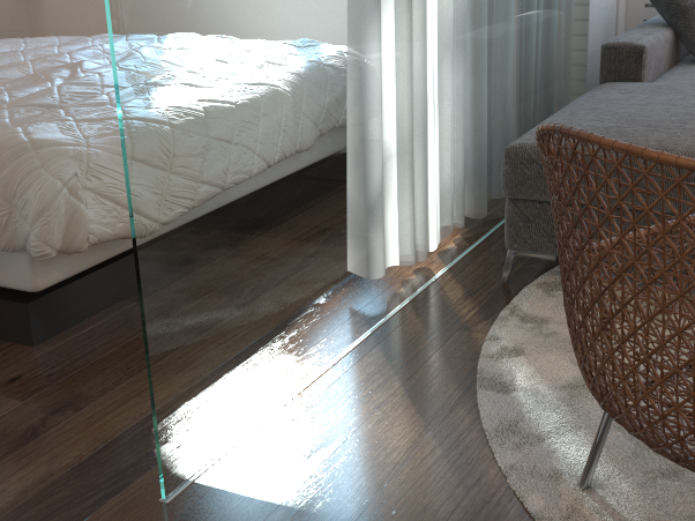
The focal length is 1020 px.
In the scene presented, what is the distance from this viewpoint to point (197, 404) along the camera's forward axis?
77.2 inches

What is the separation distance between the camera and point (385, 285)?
2659 millimetres

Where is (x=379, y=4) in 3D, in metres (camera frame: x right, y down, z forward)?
(0.08, -0.61, 2.43)

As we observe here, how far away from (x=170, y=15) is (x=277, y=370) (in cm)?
82

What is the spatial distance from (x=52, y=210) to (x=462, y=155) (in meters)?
1.22

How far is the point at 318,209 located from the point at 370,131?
0.30m

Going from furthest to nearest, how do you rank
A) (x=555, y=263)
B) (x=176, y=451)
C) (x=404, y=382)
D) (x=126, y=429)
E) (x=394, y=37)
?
(x=555, y=263) > (x=394, y=37) > (x=404, y=382) > (x=126, y=429) > (x=176, y=451)

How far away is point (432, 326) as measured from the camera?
264 cm

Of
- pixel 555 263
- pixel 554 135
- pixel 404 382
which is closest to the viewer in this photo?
pixel 554 135

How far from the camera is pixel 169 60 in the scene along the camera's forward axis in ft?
5.76

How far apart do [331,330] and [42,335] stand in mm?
774

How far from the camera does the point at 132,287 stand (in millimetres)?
2927

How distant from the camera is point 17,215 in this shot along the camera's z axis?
96.0 inches

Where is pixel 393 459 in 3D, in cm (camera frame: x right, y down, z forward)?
(9, 39, 202)

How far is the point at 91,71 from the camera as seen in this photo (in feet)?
10.8

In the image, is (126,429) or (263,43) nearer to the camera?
(263,43)

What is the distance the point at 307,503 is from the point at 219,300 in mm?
420

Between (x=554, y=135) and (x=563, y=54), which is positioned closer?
(x=554, y=135)

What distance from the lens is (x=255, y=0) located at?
6.45 feet

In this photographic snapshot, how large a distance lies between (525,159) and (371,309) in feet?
1.95

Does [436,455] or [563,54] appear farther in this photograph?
[563,54]

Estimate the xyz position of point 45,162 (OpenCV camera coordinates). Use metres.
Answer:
(-0.72, -0.23, 2.45)

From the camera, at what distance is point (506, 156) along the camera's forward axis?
2774mm
